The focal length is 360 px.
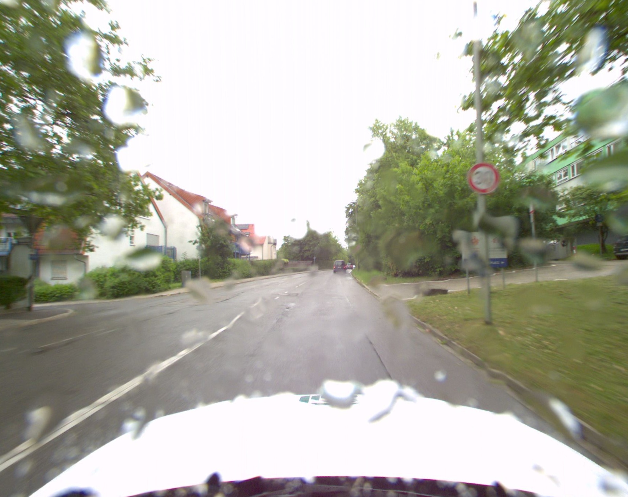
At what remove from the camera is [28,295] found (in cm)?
1343

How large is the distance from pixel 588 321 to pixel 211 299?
13.6 m

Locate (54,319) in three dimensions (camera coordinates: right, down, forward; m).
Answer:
(-8.26, 2.24, 11.53)

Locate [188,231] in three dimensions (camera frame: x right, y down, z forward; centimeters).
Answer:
(-1314, -168, 3782)

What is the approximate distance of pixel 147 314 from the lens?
446 inches

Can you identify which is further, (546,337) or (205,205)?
(205,205)

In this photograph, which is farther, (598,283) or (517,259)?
(517,259)

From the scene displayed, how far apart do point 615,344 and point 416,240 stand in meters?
17.7

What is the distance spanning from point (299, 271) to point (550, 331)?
198ft

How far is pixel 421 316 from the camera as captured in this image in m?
8.79

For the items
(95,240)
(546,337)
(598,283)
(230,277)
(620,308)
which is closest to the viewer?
(546,337)

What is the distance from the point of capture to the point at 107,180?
1278 cm

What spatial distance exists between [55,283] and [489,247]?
29.2 meters

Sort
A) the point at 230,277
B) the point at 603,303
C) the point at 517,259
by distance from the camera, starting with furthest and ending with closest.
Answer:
the point at 230,277, the point at 517,259, the point at 603,303

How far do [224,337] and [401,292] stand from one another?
1087 centimetres

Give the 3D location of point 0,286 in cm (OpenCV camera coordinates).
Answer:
(-1040, 129, 1212)

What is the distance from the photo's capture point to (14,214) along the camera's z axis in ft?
41.0

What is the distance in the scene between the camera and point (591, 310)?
713cm

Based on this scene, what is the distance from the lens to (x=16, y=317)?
1114 cm

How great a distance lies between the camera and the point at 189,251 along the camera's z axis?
124 ft

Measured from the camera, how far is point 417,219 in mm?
22988

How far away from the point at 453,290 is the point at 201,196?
104ft

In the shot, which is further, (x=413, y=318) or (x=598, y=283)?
(x=598, y=283)
